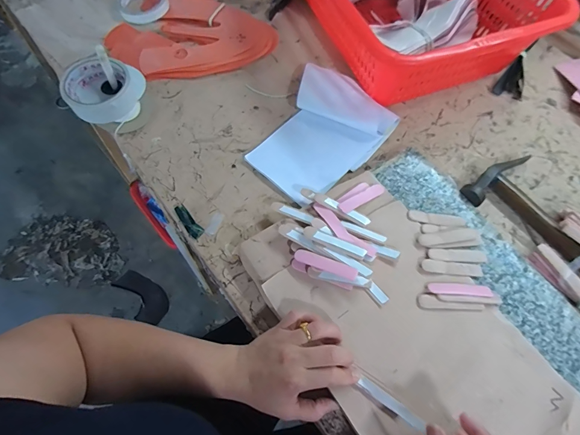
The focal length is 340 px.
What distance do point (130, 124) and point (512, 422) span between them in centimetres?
61.4

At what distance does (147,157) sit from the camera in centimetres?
50.2

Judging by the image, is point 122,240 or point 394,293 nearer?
point 394,293

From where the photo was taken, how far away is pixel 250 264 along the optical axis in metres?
0.422

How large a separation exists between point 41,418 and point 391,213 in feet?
1.315

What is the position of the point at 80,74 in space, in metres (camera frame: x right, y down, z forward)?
(-0.288, -0.196, 0.468)

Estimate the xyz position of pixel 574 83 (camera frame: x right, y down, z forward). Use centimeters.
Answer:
(48.3, -22.8, 58.5)

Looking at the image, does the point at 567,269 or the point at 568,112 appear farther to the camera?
the point at 568,112

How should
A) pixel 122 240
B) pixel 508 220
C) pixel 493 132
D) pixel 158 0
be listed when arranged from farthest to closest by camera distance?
pixel 122 240 > pixel 158 0 > pixel 493 132 > pixel 508 220

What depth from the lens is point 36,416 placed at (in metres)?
0.217

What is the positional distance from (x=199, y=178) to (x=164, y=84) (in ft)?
0.627

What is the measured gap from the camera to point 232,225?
46.5 centimetres

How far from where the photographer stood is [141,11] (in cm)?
64.1

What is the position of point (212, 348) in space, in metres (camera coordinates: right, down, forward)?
(-0.086, 0.144, 0.378)

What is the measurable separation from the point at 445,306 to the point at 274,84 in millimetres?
425

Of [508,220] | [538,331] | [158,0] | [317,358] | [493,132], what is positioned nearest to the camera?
[317,358]

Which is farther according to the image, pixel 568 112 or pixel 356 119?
pixel 568 112

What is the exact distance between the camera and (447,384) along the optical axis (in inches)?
14.54

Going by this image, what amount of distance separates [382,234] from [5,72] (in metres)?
1.710

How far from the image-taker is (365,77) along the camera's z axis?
1.753 ft

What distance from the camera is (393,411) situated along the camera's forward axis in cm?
35.0

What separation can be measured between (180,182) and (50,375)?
0.271 m

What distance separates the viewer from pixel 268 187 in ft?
1.613
